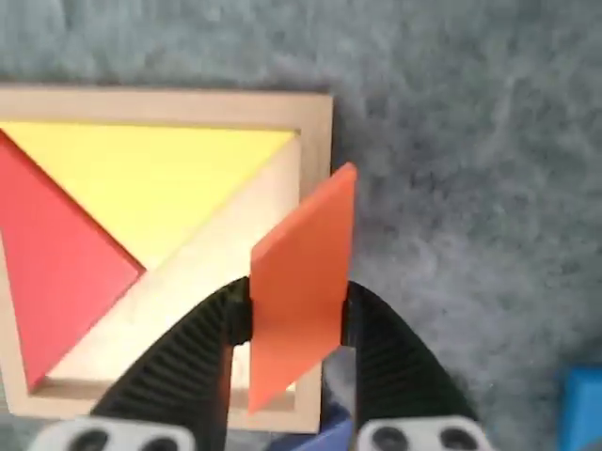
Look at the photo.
The yellow triangle near (150, 174) sits 14.1 cm from the camera.
The distance from the camera to pixel (381, 70) is 13.6 cm.
The estimated distance from the wooden tray near (316, 123) to the yellow triangle near (150, 174) is 5.7 cm.
The Euclidean distance from pixel (381, 70) to pixel (372, 43) measures 0.9 cm.
The 3D distance between pixel (86, 305) and pixel (139, 289) comes to 1.9 cm.
The wooden tray near (316, 123) lies at roughly 13.3 cm from the camera.
The distance from the camera to pixel (372, 43) is 13.4 cm.
